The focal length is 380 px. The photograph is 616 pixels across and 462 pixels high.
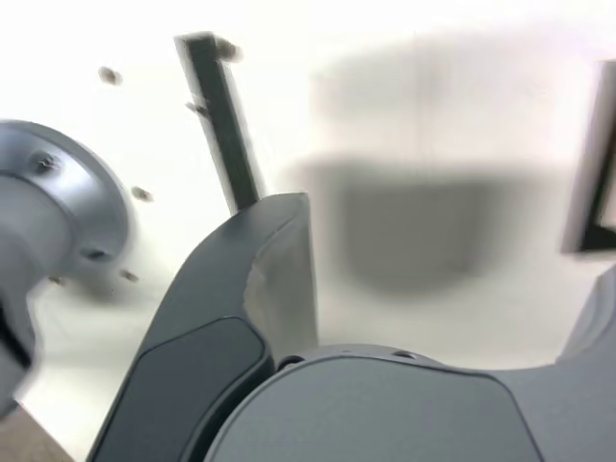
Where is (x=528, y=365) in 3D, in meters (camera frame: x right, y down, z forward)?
(0.159, 0.095, 0.264)

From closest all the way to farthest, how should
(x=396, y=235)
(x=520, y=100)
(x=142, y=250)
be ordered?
(x=520, y=100) < (x=396, y=235) < (x=142, y=250)

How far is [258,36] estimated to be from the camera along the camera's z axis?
0.17m

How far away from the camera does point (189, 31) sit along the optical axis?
172mm

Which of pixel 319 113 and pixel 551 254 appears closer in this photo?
pixel 319 113

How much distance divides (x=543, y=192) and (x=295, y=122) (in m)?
0.13

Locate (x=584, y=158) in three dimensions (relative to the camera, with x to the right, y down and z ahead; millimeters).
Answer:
(137, -36, 182)

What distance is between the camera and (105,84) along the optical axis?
0.19 meters

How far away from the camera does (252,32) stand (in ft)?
0.56

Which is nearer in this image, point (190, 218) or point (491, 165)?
point (491, 165)

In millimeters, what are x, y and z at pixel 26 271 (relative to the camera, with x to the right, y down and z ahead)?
(-137, 20, 183)

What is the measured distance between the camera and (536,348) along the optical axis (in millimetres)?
254

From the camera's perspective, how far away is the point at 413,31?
16.2 cm

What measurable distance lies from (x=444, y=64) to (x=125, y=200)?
189 millimetres

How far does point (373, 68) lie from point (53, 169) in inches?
6.99

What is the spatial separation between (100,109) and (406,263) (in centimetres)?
19.2

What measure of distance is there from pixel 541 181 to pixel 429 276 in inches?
3.17

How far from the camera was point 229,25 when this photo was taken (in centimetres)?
16.9

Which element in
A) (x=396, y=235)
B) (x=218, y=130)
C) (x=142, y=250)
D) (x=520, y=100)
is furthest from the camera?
(x=142, y=250)

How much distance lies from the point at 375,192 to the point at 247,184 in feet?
0.23

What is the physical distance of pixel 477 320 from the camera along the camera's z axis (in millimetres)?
246

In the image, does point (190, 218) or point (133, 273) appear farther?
point (133, 273)

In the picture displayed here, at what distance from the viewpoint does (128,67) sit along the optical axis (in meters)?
0.18
